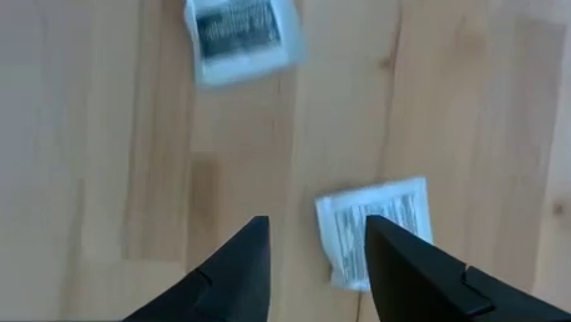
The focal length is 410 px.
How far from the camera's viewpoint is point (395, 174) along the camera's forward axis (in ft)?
0.63

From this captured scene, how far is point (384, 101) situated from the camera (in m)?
0.19

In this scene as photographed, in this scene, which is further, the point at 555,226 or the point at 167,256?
the point at 555,226

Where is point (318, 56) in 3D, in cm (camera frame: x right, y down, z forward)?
(1.5, -4.6, 18.2)

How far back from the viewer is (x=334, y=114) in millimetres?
185

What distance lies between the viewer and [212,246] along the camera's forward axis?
18.1 cm

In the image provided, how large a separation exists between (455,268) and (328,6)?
13.9 cm

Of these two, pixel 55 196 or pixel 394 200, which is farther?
pixel 394 200

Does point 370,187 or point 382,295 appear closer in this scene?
point 382,295

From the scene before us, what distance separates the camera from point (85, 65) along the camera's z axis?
168mm

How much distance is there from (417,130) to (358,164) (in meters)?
0.03

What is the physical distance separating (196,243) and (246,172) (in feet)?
0.13

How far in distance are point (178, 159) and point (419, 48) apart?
0.12m

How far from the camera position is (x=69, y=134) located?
169 mm

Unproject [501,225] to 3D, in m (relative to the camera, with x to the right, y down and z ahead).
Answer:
(0.109, 0.032, 0.202)

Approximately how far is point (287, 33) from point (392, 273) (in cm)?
12.4

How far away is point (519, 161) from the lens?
20.1 cm

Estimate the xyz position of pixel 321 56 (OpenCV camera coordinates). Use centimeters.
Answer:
(1.6, -4.6, 18.2)

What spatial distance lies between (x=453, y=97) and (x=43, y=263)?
0.20 meters

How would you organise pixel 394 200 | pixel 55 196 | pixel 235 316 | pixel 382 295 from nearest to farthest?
pixel 235 316
pixel 382 295
pixel 55 196
pixel 394 200

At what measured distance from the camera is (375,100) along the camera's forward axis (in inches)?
7.39

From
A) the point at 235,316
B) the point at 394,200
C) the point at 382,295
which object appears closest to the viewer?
the point at 235,316

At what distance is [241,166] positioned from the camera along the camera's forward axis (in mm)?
181
